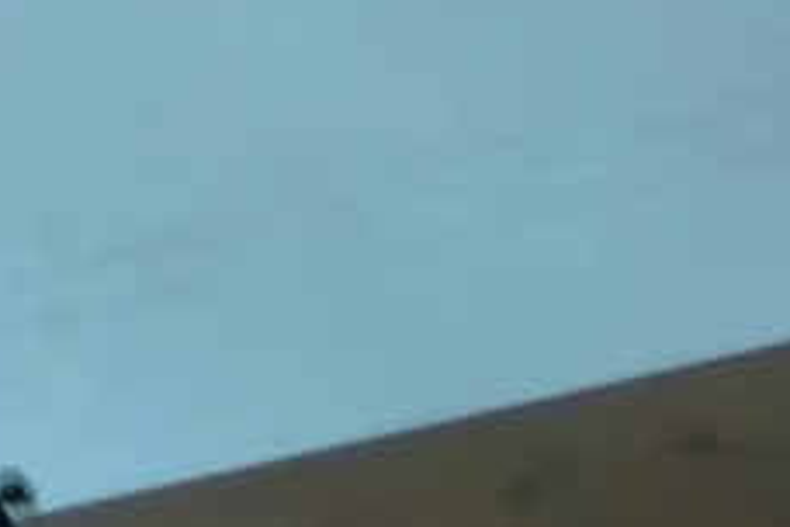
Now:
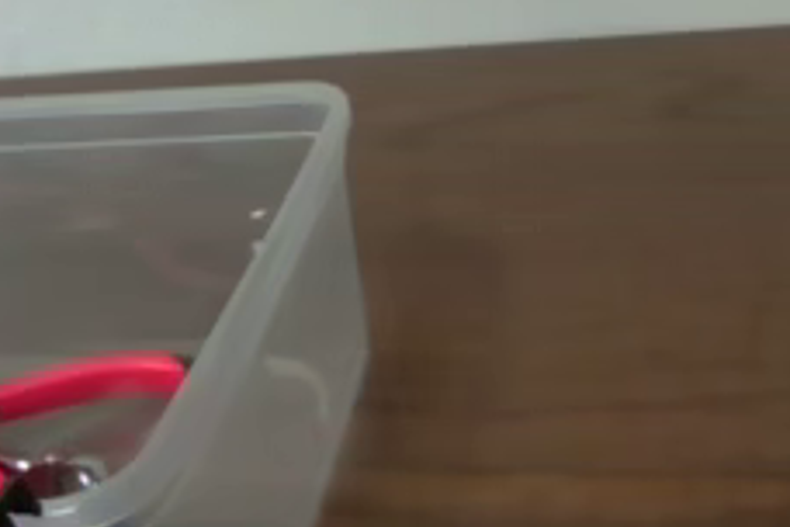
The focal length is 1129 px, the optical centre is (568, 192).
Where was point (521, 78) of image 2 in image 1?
[364, 482]
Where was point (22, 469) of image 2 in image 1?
out of view
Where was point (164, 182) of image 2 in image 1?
out of view
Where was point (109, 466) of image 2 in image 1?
out of view
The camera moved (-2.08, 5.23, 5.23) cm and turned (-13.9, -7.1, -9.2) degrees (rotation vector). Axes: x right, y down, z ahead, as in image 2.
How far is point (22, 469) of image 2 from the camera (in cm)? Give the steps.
Same point in image 1: out of view, so can't triangulate
Depth ≈ 33.4 cm
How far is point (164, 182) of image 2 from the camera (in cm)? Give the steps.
Same point in image 1: out of view, so can't triangulate
Depth ≈ 37.0 cm
